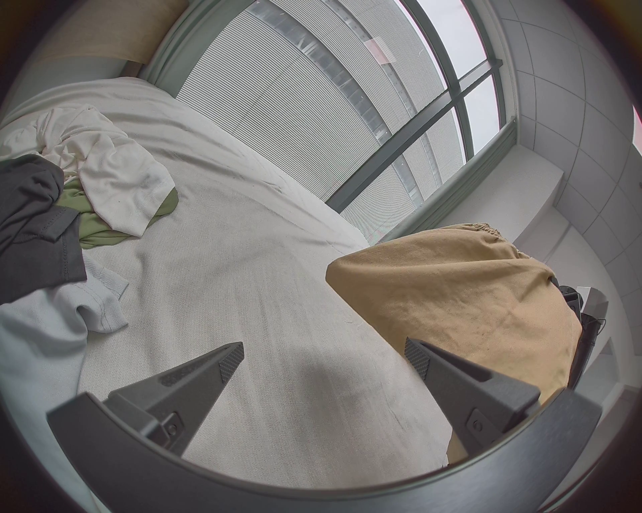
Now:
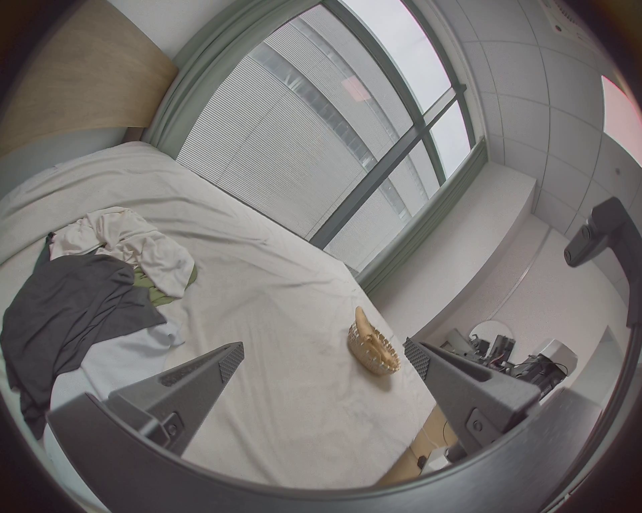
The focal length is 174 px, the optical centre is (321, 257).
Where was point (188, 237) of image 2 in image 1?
[174, 159]
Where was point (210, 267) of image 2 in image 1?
[201, 199]
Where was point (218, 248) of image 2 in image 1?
[217, 179]
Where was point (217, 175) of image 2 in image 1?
[223, 118]
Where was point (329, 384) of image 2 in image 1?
[377, 385]
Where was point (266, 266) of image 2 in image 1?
[283, 214]
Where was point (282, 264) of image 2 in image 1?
[302, 217]
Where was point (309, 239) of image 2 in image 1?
[324, 202]
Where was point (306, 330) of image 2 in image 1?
[340, 304]
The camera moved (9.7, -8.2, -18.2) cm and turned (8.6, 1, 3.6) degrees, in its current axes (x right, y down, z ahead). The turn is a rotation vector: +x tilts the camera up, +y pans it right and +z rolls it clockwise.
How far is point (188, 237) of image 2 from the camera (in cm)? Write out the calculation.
Same point in image 1: (174, 159)
Lens distortion: too large to triangulate
Depth: about 47.1 cm
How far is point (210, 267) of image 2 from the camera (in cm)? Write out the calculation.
Same point in image 1: (201, 199)
Lens distortion: too large to triangulate
Depth: about 46.3 cm
